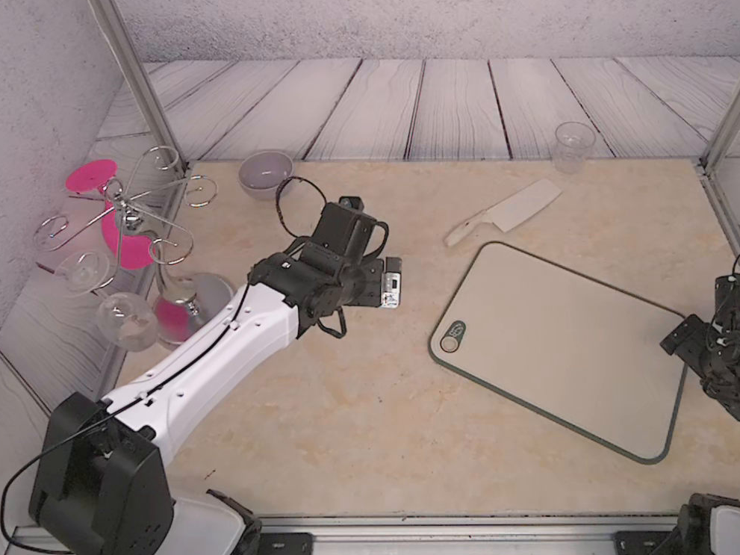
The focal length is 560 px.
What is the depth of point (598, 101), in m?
1.159
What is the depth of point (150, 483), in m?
0.417
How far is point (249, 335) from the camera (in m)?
0.521
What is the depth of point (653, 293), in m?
1.016
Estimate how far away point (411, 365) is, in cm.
93.7
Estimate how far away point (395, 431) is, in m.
0.868
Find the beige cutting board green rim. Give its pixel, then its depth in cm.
(585, 354), 93.9 cm
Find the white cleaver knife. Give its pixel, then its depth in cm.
(507, 214), 114.3 cm
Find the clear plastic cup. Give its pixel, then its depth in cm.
(573, 138), 122.1 cm
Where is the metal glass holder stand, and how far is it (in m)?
(138, 204), 0.783 m
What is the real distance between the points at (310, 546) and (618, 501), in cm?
43.3
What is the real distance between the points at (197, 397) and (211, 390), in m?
0.023
